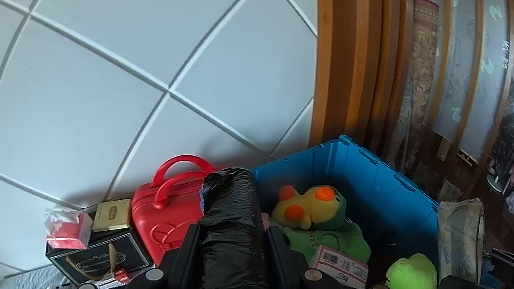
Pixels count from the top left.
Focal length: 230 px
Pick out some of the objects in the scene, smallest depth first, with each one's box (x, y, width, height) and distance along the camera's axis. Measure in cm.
1. red white box: [47, 211, 46, 38]; 44.8 cm
2. green plush toy: [272, 185, 99, 78]; 49.4 cm
3. red suitcase: [131, 155, 84, 110]; 50.8 cm
4. black box: [46, 227, 107, 59]; 51.0 cm
5. gold box: [93, 199, 38, 33]; 54.7 cm

